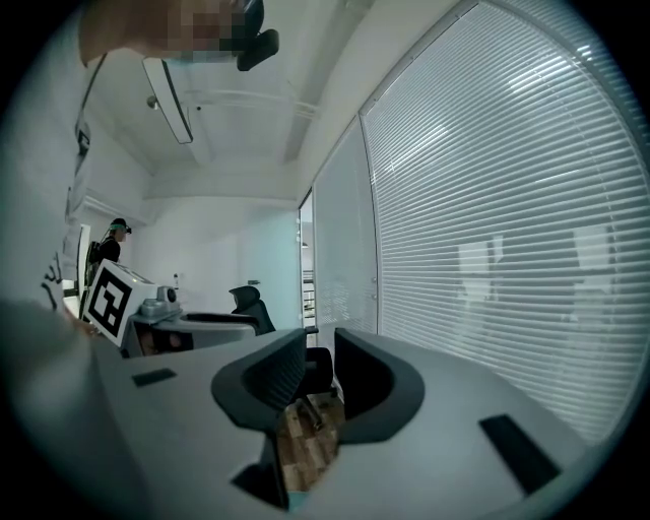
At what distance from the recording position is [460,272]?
1.370 feet

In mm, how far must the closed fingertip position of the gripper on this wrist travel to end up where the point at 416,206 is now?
678

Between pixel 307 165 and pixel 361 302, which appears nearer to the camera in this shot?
pixel 361 302

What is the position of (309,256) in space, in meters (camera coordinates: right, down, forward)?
(-0.297, -0.028, 3.027)

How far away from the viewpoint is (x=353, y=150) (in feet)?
3.294

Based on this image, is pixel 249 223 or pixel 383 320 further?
pixel 249 223

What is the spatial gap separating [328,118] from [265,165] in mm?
2035

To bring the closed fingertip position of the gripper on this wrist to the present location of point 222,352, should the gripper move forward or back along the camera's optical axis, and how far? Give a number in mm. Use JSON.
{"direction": "back", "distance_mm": 46}

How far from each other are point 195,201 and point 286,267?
2222mm

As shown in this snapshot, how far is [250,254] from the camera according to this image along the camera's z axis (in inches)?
104.66

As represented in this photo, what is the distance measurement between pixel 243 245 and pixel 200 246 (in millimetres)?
805

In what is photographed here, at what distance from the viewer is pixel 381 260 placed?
809mm

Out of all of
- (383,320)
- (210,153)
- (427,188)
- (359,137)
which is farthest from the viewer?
(210,153)

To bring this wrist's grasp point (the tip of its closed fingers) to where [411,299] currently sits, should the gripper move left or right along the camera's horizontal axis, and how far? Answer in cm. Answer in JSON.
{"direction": "right", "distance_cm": 39.7}

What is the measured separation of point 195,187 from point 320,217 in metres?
2.717

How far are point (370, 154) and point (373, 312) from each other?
38.40 inches

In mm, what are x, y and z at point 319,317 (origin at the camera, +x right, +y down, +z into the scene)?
(-58, 720, 1779)

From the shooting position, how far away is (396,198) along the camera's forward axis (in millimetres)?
685

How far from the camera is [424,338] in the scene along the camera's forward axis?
540mm

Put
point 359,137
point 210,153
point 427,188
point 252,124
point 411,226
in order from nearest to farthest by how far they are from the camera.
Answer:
point 427,188
point 411,226
point 359,137
point 252,124
point 210,153

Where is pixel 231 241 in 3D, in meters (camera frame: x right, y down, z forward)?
(-1.700, -0.304, 2.543)

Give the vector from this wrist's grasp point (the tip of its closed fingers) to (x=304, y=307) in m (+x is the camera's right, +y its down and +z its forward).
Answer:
(-0.389, 0.926, 2.832)

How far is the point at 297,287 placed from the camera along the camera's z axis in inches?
115.11

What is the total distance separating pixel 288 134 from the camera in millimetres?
2255

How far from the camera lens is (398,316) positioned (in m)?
0.685

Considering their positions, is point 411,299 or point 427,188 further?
point 411,299

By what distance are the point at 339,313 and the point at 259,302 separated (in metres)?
0.789
